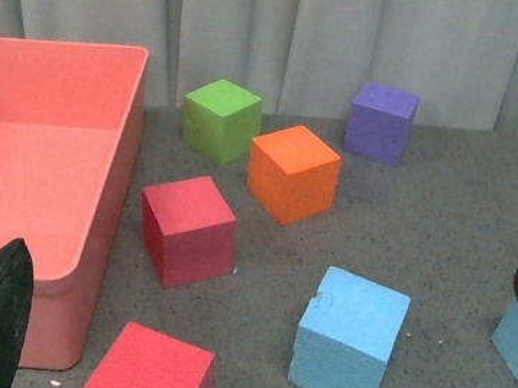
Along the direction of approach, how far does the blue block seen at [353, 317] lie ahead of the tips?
19.1 cm

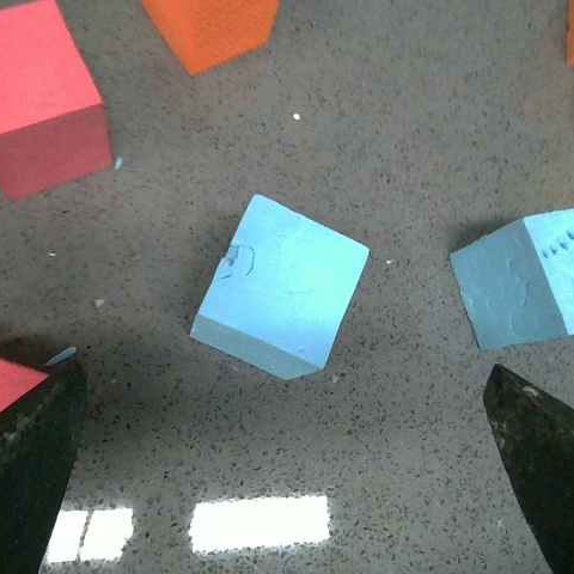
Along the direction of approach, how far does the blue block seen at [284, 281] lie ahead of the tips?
10.0 cm

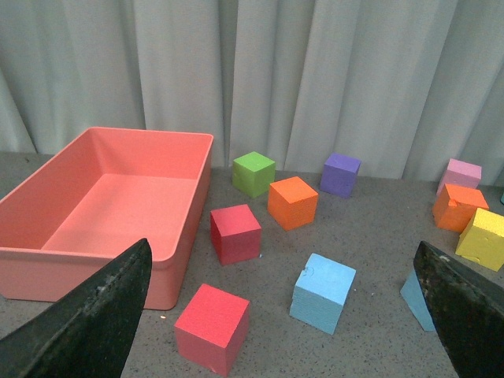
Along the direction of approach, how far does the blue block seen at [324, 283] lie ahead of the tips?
18.9 cm

